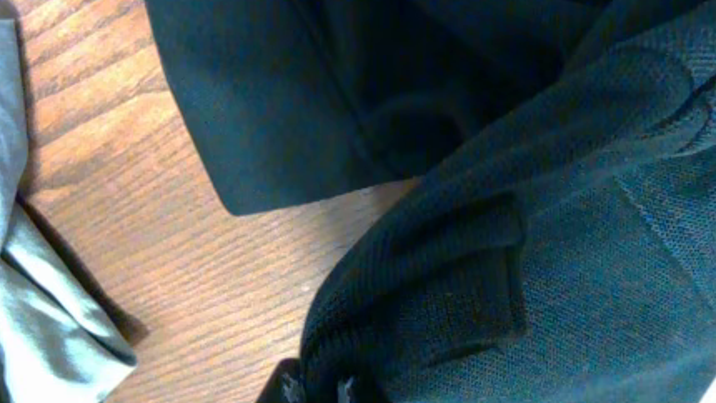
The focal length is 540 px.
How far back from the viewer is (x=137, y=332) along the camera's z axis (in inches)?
9.11

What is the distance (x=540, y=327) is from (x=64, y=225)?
0.196 metres

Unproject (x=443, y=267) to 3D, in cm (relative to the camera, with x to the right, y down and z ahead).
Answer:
(1.7, 1.3, 10.9)

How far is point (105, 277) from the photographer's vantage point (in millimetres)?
228

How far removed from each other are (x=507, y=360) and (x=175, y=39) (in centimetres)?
14.5

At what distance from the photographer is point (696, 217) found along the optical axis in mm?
132

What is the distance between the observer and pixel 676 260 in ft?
0.444

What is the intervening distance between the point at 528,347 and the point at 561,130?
49 millimetres

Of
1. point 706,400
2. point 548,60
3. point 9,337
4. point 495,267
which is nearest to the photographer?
point 495,267

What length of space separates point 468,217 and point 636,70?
46 millimetres

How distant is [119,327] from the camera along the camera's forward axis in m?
0.233

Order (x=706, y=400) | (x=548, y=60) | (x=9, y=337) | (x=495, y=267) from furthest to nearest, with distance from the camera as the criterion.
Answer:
(x=9, y=337), (x=706, y=400), (x=548, y=60), (x=495, y=267)

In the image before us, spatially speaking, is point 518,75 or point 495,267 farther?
point 518,75

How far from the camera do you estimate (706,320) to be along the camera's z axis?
144 mm

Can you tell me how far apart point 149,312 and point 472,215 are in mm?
167

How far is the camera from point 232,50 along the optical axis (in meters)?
0.177

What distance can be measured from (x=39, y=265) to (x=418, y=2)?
18.2cm

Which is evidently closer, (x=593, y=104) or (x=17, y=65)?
(x=593, y=104)

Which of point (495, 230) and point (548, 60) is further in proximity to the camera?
point (548, 60)

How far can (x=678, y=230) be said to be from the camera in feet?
0.436

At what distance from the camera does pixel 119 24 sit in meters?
0.196

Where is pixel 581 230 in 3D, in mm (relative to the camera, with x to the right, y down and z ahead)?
(53, 7, 131)

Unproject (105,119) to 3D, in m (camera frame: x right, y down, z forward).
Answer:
(-0.100, -0.033, 0.208)
